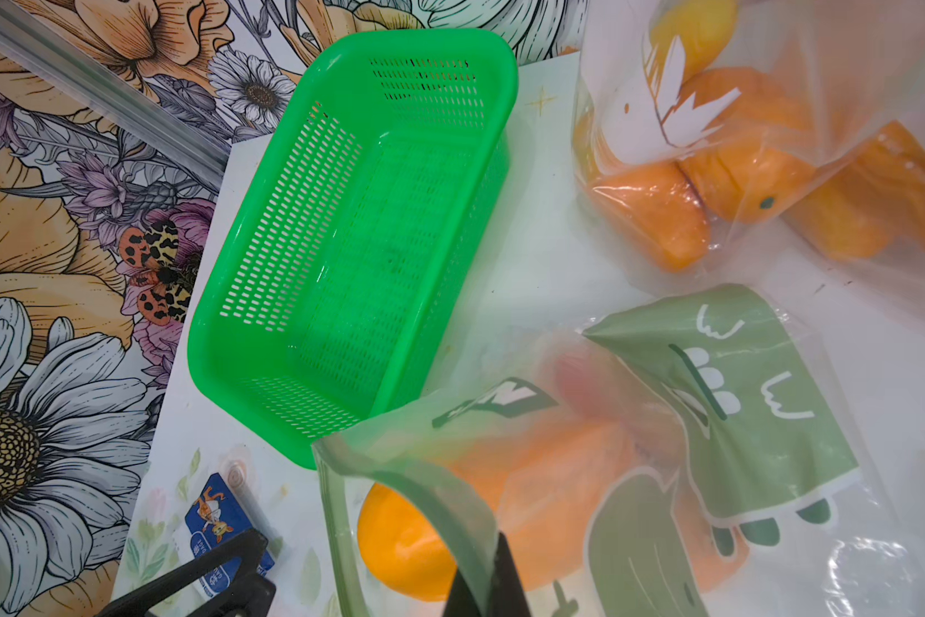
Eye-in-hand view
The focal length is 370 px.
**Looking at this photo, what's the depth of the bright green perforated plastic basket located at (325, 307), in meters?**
~0.432 meters.

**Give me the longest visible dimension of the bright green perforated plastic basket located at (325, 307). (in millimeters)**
~363 millimeters.

